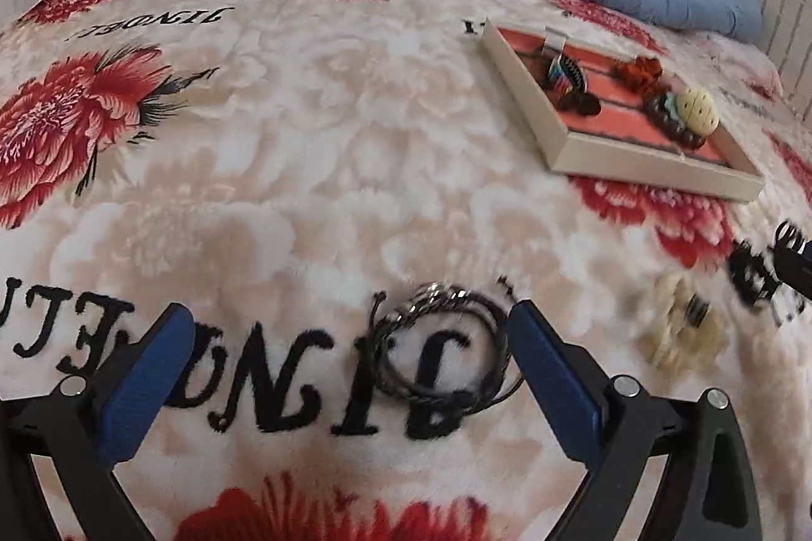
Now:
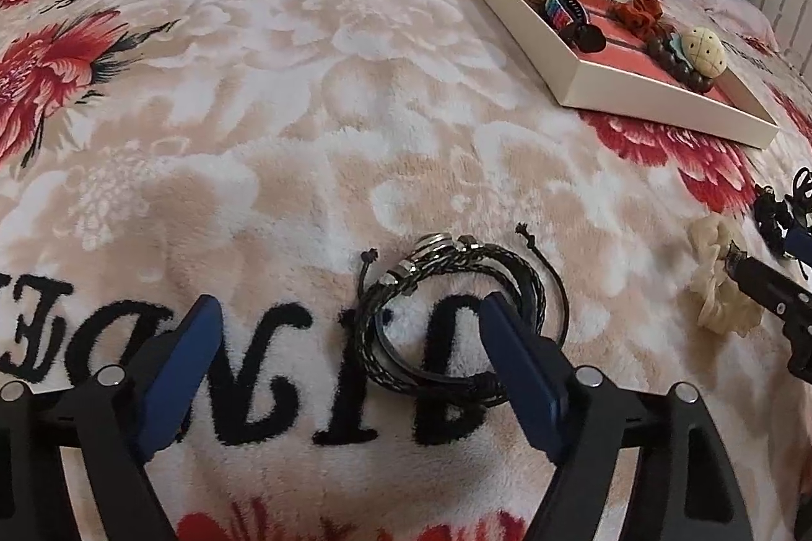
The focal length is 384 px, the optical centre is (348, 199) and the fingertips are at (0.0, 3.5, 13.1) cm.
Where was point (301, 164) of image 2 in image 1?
[328, 219]
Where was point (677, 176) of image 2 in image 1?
[653, 234]
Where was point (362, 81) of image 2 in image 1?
[381, 147]
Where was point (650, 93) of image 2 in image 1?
[634, 160]
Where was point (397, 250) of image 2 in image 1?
[402, 293]
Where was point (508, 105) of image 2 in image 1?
[503, 171]
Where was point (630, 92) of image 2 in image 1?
[615, 160]
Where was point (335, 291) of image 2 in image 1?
[352, 322]
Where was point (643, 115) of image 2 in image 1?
[628, 177]
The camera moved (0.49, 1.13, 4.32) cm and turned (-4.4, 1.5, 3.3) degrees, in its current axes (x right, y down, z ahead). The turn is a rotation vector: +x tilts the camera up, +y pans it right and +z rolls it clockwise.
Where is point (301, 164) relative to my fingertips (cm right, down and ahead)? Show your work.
Match in image 1: (328, 219)
Lens distortion: small
With the camera's turn undone = (328, 219) rotated by (4.4, -1.5, -3.3) degrees = (318, 191)
Parallax in y = 191 - 164 = 27 px
Pixels from centre = 191 - 199 = -8 px
Depth = (focal length · move down - pixels from centre · move ahead) / parallax = (384 · 1.13 - (-8) · 4.32) / 27 = (433.92 - (-34.56)) / 27 = 468.48 / 27 = 17.4 cm
Right of the camera = (x - centre x) · depth / focal length = (301 - 348) · 17.4 / 384 = -2.1 cm
Down from the camera = (y - centre y) · depth / focal length = (164 - 199) · 17.4 / 384 = -1.6 cm
Offset = (right, down, depth) - fingertips = (-2.1, -1.6, 17.4) - (0.0, 3.5, 13.1) = (-2.1, -5.1, 4.3) cm
Between the fingers? no
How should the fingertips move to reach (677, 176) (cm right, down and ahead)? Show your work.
Match in image 1: (653, 234)
Lens distortion: too large to triangulate
Depth by eye ≈ 18.6 cm
Right of the camera ≈ 22.1 cm
Down from the camera ≈ -1.5 cm
Offset = (right, down, depth) - fingertips = (22.1, -1.5, 18.6) - (0.0, 3.5, 13.1) = (22.1, -5.0, 5.5) cm
Between the fingers? no
